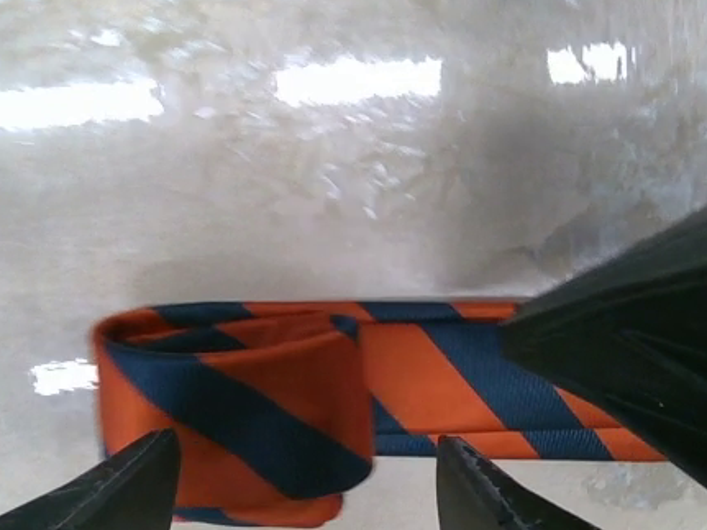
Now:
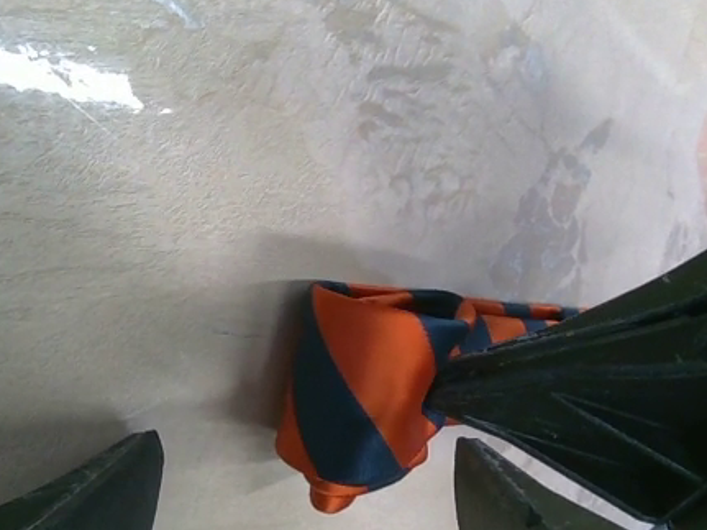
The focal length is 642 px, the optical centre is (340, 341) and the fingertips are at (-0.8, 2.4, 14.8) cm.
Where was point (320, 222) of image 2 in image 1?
[192, 245]
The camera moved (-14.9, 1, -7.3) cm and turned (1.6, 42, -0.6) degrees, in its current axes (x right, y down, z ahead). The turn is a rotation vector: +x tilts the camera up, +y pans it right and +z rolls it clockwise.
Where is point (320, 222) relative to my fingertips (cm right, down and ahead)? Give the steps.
Same point in image 1: (192, 245)
Lens distortion: small
Without the rotation = (192, 245) rotated by (-1.6, -42, 0.6) degrees = (-570, 198)
Parallax in x = -570 - 320 = -890 px
Pixels from centre = -570 - 340 = -910 px
Depth = (focal length * move right - pixels from centre * move ahead) / parallax = (642 * (-14.9) - (-910) * (-7.3)) / (-890) = (-9565.8 - 6643) / (-890) = -16208.8 / (-890) = 18.2 cm
Right of the camera = (x - centre x) * depth / focal length = (320 - 340) * 18.2 / 642 = -0.6 cm
Down from the camera = (y - centre y) * depth / focal length = (222 - 341) * 18.2 / 642 = -3.4 cm
Offset = (right, down, depth) - fingertips = (-0.6, -3.4, 18.2) - (-0.8, 2.4, 14.8) = (0.2, -5.8, 3.4) cm
Would the fingertips close on that exact spot? no
